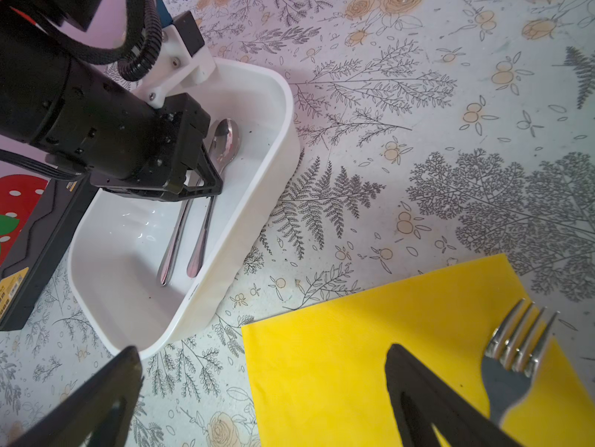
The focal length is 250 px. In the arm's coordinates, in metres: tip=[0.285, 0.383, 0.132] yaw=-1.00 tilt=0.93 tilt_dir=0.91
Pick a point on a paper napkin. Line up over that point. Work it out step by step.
Paper napkin: at (328, 368)
Where the gripper would land: (322, 342)
Offset right in the image ≈ 0.003 m
Offset up in the image ≈ -0.016 m
Image right, in the arm's axes = (cos(yaw), sin(yaw)) = (cos(-1.00), sin(-1.00)) = (0.540, -0.841)
Image up, in the arm's axes = (-sin(yaw), cos(yaw)) = (0.841, 0.540)
Move = offset right * image right + offset up * image up = 0.003 * (0.540, -0.841) + (-0.016) * (0.841, 0.540) = (-0.012, -0.011) m
Target = tip + move = (0.285, 0.383) + (-0.012, -0.011) = (0.273, 0.372) m
Distance to move = sqrt((-0.012)^2 + (-0.011)^2) = 0.016 m
Lined up to begin with (within 0.02 m)? 0.016 < 0.02, so yes
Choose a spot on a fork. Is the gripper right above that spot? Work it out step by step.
Fork: at (505, 381)
Where the gripper would land: (322, 342)
Offset right in the image ≈ 0.105 m
Offset up in the image ≈ -0.019 m
Image right, in the arm's axes = (cos(yaw), sin(yaw)) = (cos(-1.00), sin(-1.00)) = (0.540, -0.841)
Image up, in the arm's axes = (-sin(yaw), cos(yaw)) = (0.841, 0.540)
Move = offset right * image right + offset up * image up = 0.105 * (0.540, -0.841) + (-0.019) * (0.841, 0.540) = (0.041, -0.099) m
Target = tip + move = (0.285, 0.383) + (0.041, -0.099) = (0.326, 0.284) m
Distance to move = sqrt(0.041^2 + (-0.099)^2) = 0.107 m
Lined up (within 0.02 m)? 0.107 >= 0.02, so no
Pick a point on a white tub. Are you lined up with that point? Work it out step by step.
White tub: at (283, 127)
Where the gripper would land: (322, 342)
Offset right in the image ≈ -0.001 m
Offset up in the image ≈ 0.137 m
Image right, in the arm's axes = (cos(yaw), sin(yaw)) = (cos(-1.00), sin(-1.00)) = (0.540, -0.841)
Image up, in the arm's axes = (-sin(yaw), cos(yaw)) = (0.841, 0.540)
Move = offset right * image right + offset up * image up = -0.001 * (0.540, -0.841) + 0.137 * (0.841, 0.540) = (0.115, 0.075) m
Target = tip + move = (0.285, 0.383) + (0.115, 0.075) = (0.400, 0.458) m
Distance to move = sqrt(0.115^2 + 0.075^2) = 0.137 m
Lined up (within 0.02 m)? 0.137 >= 0.02, so no
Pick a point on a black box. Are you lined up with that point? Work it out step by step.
Black box: at (26, 251)
Where the gripper would land: (322, 342)
Offset right in the image ≈ -0.405 m
Offset up in the image ≈ 0.106 m
Image right, in the arm's axes = (cos(yaw), sin(yaw)) = (cos(-1.00), sin(-1.00)) = (0.540, -0.841)
Image up, in the arm's axes = (-sin(yaw), cos(yaw)) = (0.841, 0.540)
Move = offset right * image right + offset up * image up = -0.405 * (0.540, -0.841) + 0.106 * (0.841, 0.540) = (-0.130, 0.398) m
Target = tip + move = (0.285, 0.383) + (-0.130, 0.398) = (0.155, 0.781) m
Distance to move = sqrt((-0.130)^2 + 0.398^2) = 0.419 m
Lined up (within 0.02 m)? 0.419 >= 0.02, so no
